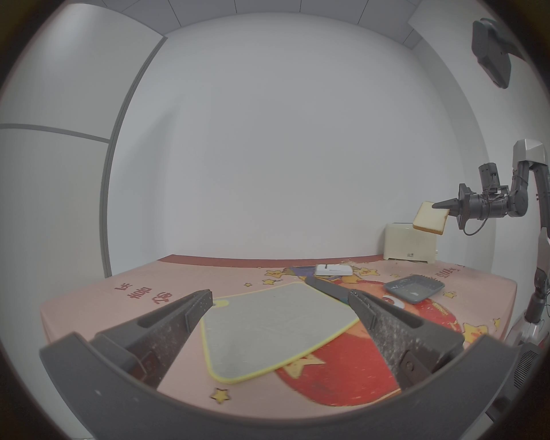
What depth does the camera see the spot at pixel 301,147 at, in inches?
Maybe 25.0 inches.
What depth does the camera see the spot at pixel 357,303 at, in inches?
Maybe 3.3 inches.
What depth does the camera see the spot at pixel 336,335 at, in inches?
Maybe 7.1 inches.
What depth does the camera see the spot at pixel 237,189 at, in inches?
Maybe 24.8 inches.
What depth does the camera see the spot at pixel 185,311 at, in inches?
Maybe 2.6 inches.
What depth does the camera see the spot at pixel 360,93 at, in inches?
Maybe 25.1 inches.
